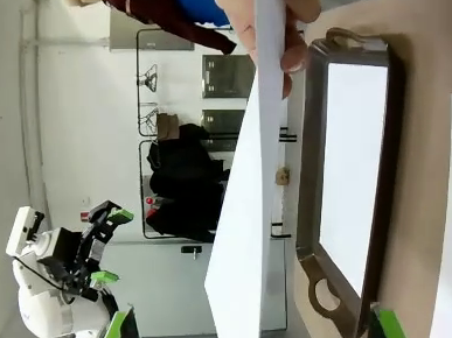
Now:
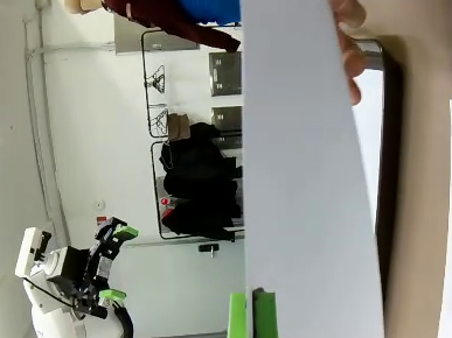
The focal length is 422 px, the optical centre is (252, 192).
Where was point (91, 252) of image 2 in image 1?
[84, 235]
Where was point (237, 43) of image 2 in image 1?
[233, 45]
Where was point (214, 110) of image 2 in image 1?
[204, 112]
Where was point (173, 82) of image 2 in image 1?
[165, 81]
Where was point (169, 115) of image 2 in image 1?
[159, 115]
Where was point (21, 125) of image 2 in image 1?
[11, 115]
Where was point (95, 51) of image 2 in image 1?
[89, 46]
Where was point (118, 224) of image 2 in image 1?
[113, 207]
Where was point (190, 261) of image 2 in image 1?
[173, 262]
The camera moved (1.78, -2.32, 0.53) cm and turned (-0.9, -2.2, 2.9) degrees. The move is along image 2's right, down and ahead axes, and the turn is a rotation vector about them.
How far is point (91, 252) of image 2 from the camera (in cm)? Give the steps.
In image 1: (84, 235)
Lens distortion: too large to triangulate
Estimated depth ≈ 60.4 cm
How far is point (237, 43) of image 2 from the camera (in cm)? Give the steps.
In image 1: (233, 45)
Lens distortion: too large to triangulate
Estimated depth ≈ 212.0 cm
